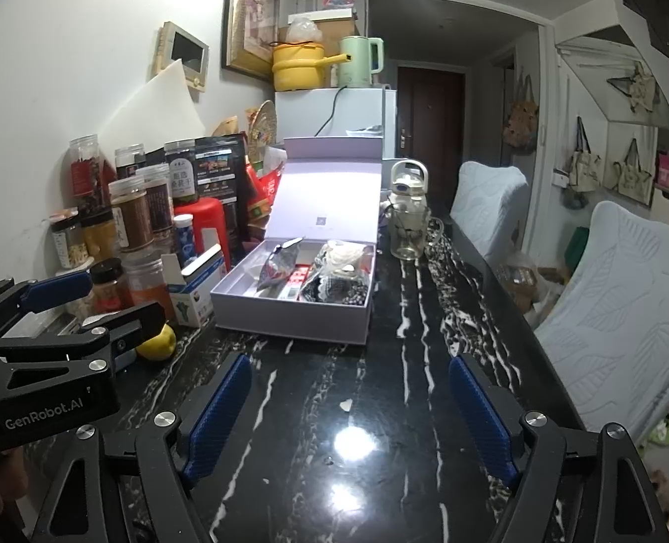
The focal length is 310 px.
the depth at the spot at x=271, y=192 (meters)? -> roughly 0.742 metres
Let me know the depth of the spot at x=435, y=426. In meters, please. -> roughly 0.271 metres
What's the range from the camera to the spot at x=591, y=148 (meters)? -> roughly 1.497 metres
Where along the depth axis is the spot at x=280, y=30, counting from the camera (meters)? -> roughly 1.111 metres
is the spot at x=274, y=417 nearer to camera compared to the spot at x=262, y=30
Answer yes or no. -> yes
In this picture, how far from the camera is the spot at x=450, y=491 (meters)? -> roughly 0.201 metres
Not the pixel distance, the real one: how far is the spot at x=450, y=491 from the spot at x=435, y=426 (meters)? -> roughly 0.078 metres
